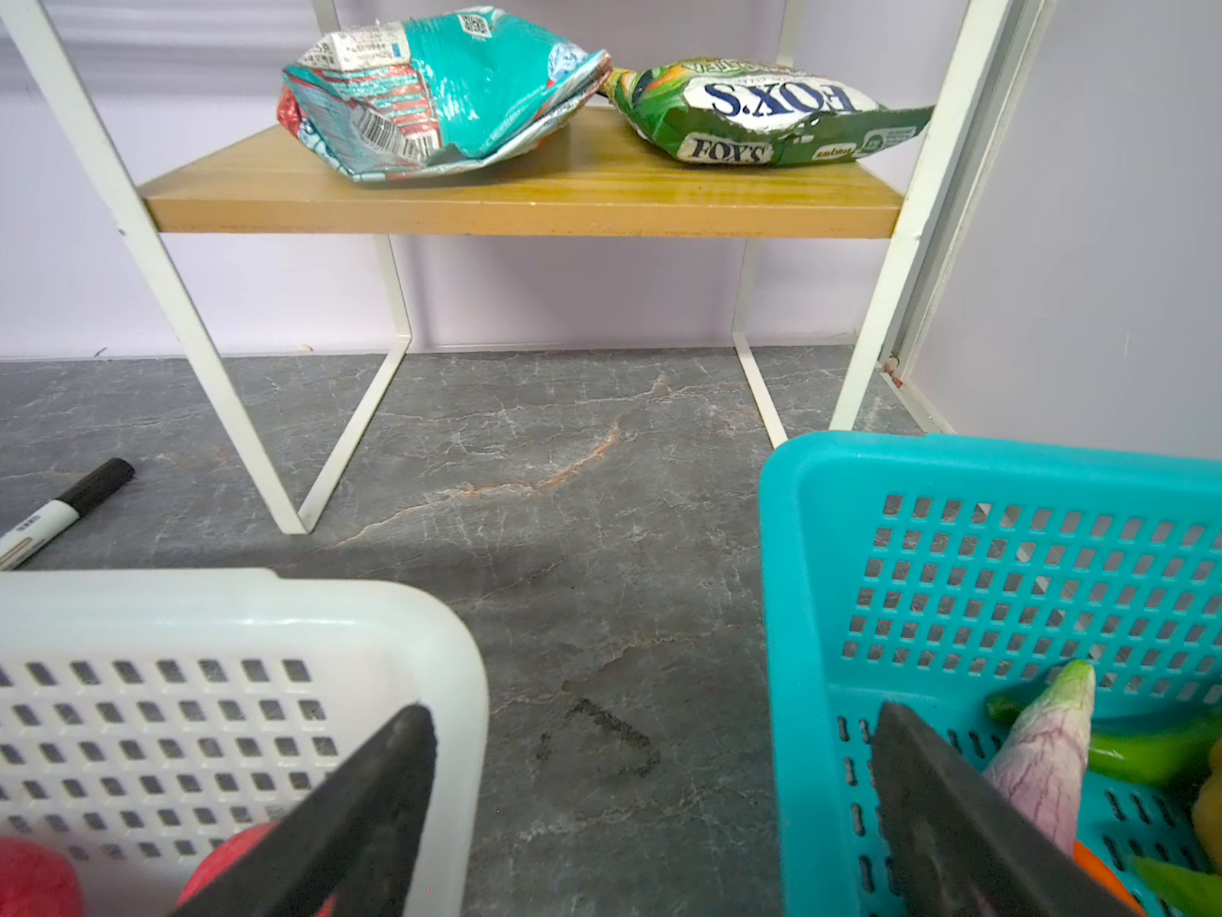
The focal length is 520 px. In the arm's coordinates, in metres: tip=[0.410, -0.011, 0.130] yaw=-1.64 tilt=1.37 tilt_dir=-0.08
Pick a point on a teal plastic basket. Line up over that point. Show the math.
Teal plastic basket: pixel (1023, 476)
Going straight down, the gripper lands at: (643, 913)
Error right in the image ≈ 0.133 m
Error up in the image ≈ 0.090 m
Image right, in the arm's axes = (cos(yaw), sin(yaw)) = (cos(-1.64), sin(-1.64)) = (-0.069, -0.998)
Image up, in the arm's axes = (-sin(yaw), cos(yaw)) = (0.998, -0.069)
Move = error right · image right + error up · image up = 0.133 · (-0.069, -0.998) + 0.090 · (0.998, -0.069) = (0.081, -0.139) m
Target = tip + move = (0.410, -0.011) + (0.081, -0.139) = (0.491, -0.150) m
Length of the move = √(0.081² + (-0.139)²) = 0.161 m
Lined up before the move (within 0.02 m)? 0.161 ≥ 0.02, so no
